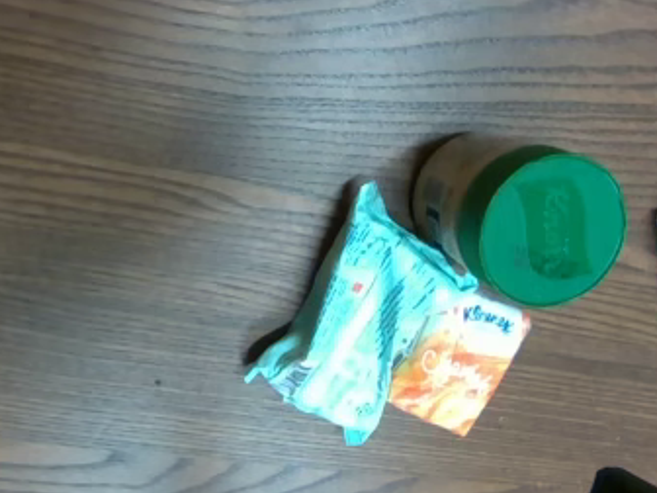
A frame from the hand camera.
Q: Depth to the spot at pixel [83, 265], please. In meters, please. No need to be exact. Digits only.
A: 0.31
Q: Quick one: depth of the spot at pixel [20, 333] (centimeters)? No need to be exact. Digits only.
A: 32
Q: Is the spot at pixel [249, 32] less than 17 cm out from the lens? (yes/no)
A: No
